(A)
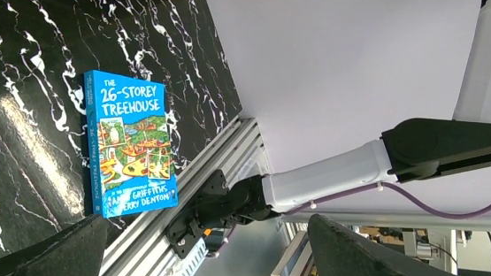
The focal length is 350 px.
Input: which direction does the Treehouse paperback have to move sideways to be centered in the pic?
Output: Right.
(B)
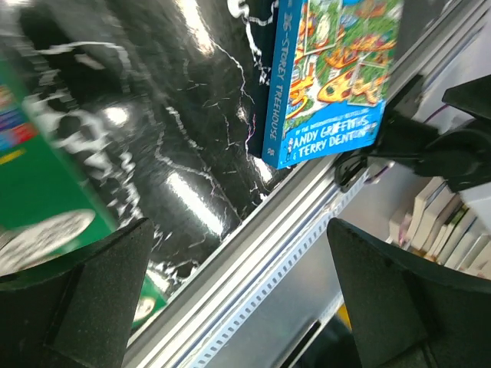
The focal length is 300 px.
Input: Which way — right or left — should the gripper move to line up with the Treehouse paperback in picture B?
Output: Right.
